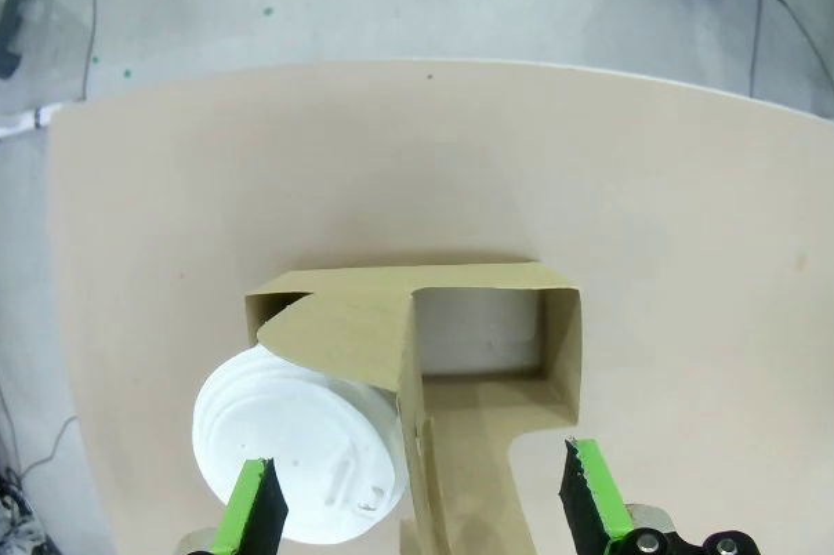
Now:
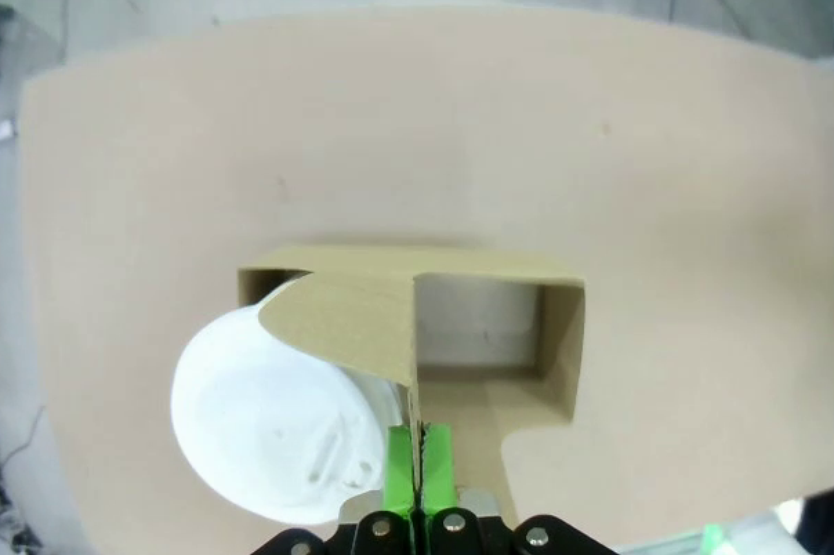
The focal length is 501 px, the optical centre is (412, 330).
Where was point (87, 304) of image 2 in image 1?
[163, 432]
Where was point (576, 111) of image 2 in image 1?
[783, 240]
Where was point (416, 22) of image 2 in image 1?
[629, 105]
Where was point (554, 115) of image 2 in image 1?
[763, 245]
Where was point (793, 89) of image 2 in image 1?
out of view
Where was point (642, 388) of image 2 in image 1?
[778, 523]
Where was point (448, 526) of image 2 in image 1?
on the gripper
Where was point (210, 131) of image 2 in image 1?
[345, 228]
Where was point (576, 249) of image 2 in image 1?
[758, 397]
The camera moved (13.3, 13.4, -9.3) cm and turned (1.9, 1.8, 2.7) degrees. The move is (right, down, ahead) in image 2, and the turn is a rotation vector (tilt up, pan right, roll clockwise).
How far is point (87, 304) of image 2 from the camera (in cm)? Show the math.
In image 1: (163, 432)
Lens distortion: too large to triangulate
Estimated depth ≈ 45.4 cm
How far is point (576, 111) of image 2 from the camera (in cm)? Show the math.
In image 1: (783, 240)
Lens distortion: too large to triangulate
Estimated depth ≈ 43.2 cm
